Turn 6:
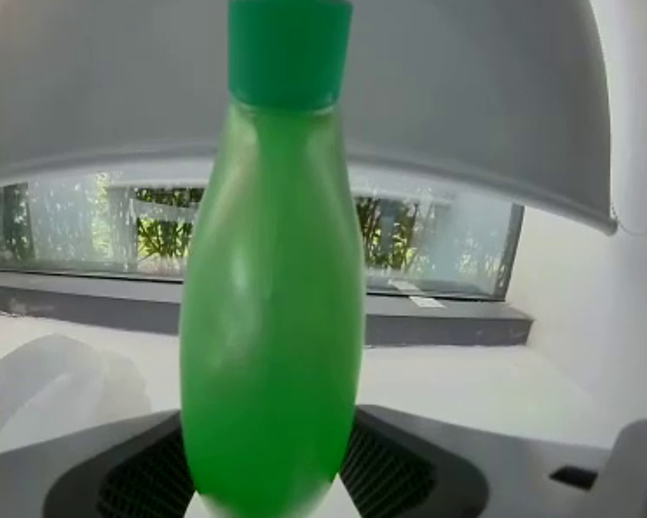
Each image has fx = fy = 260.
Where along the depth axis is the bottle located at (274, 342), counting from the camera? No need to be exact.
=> 6cm
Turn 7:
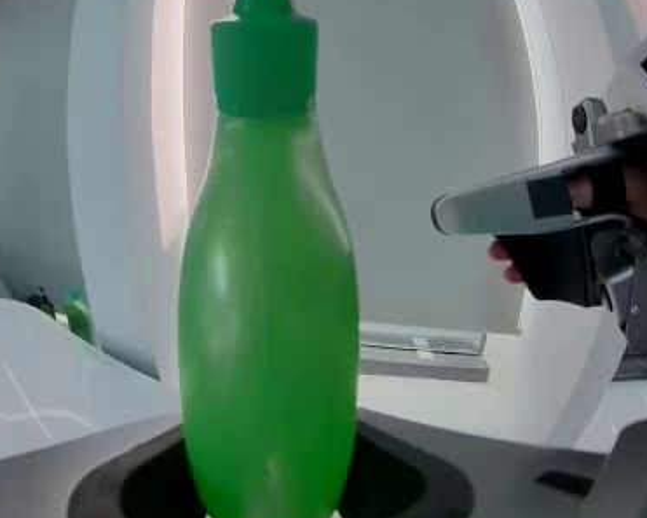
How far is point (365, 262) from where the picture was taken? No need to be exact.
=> 53cm
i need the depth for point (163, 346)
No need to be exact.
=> 50cm
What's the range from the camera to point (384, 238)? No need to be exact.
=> 52cm
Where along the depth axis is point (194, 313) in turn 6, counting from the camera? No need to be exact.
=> 6cm
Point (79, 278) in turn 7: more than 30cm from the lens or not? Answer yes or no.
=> Yes
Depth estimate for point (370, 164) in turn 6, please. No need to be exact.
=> 18cm
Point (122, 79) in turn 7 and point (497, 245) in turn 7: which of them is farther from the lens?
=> Point (122, 79) in turn 7
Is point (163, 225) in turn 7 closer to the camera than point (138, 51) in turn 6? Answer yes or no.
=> No
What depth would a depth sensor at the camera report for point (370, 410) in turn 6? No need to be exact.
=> 10cm
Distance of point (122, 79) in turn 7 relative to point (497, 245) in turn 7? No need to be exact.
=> 61cm
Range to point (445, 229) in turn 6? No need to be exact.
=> 47cm
